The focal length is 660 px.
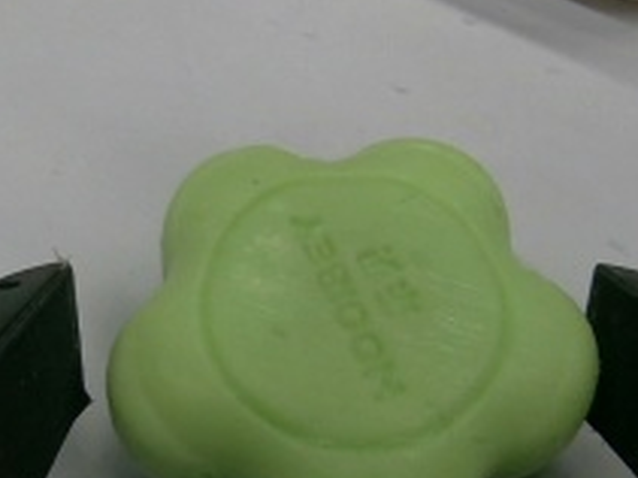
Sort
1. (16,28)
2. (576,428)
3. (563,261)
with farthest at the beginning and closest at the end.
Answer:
1. (16,28)
2. (563,261)
3. (576,428)

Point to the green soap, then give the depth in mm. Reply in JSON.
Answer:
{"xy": [355, 352], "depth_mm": 79}

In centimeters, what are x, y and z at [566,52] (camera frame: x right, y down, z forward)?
(5.6, -4.2, 15.5)

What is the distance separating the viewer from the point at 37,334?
0.076m

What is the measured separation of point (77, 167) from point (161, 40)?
39mm

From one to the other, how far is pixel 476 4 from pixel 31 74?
105mm

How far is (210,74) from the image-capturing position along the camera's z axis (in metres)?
0.148

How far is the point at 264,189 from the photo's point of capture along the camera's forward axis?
91 mm

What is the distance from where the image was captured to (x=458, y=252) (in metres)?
0.086

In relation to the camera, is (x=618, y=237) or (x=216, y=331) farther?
(x=618, y=237)

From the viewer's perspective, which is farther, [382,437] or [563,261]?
[563,261]

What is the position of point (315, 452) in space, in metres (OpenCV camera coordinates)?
(0.000, 0.024, 0.074)

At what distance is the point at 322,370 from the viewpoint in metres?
0.078

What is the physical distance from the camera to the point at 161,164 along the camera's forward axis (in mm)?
135

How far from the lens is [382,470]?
0.074m

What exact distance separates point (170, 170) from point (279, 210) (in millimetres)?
54

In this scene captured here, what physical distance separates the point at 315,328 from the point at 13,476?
0.038 metres

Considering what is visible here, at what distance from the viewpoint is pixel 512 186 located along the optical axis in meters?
0.136
